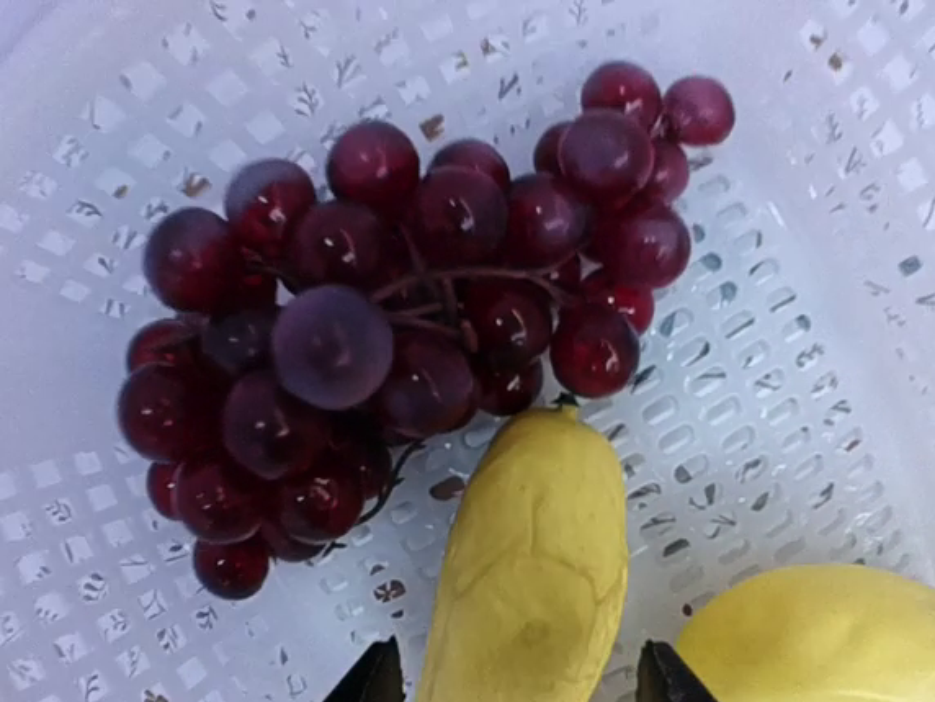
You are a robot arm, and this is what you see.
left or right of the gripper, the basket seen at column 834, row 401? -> Right, I think.
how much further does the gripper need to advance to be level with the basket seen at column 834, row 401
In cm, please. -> Approximately 7.2 cm.
